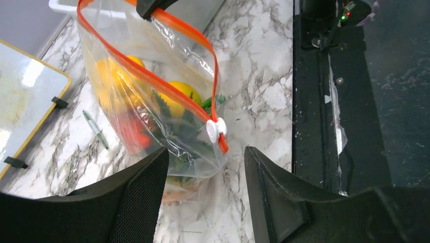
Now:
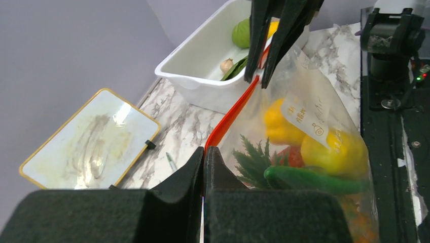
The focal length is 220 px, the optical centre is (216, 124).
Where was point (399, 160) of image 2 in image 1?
[326, 96]
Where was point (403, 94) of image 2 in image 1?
[330, 32]
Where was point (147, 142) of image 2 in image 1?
[54, 100]
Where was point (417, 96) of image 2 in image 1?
[341, 34]
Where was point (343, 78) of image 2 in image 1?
[276, 17]
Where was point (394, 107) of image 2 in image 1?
[321, 45]
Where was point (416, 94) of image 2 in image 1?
[341, 32]
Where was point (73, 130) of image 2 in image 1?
out of view
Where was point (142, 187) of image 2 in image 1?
[55, 154]
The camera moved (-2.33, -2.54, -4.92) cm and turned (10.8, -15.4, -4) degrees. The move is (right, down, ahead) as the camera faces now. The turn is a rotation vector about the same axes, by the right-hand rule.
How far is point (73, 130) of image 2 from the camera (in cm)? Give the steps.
Same point in image 1: out of view, so can't triangulate
Estimated depth: about 57.9 cm
